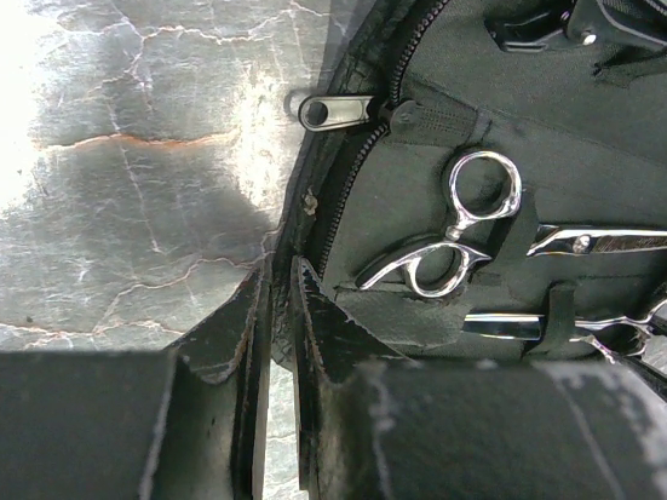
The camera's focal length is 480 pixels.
In normalised coordinates running from -1 at the right edge to +1 at the left edge, is the silver scissors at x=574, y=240's horizontal coordinate negative or positive?
negative
Is the gripper's right side, from the camera's view, the side facing the black clip?
yes
Which half, bottom or top, does the silver scissors occupy after the frame is given a three-quarter turn clockwise?
top
